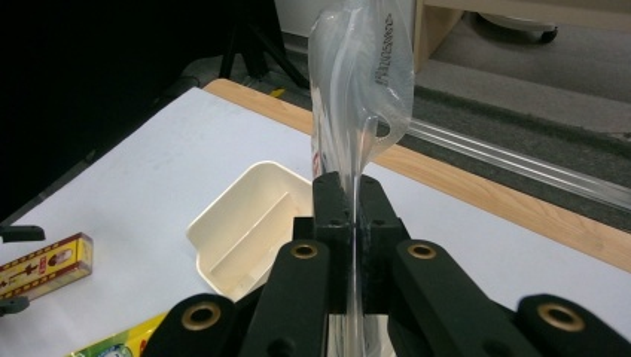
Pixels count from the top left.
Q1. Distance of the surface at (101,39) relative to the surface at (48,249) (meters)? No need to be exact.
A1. approximately 1.15 m

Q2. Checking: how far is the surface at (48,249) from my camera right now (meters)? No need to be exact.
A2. approximately 0.44 m

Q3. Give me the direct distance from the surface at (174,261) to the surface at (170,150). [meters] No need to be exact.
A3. approximately 0.22 m

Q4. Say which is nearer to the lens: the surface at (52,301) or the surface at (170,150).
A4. the surface at (52,301)

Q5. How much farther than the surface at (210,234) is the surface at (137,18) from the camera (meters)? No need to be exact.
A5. approximately 0.97 m

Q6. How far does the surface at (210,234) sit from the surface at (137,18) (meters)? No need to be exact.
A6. approximately 1.36 m

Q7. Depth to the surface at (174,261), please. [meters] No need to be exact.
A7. approximately 0.42 m

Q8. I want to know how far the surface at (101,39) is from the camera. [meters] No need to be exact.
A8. approximately 1.26 m

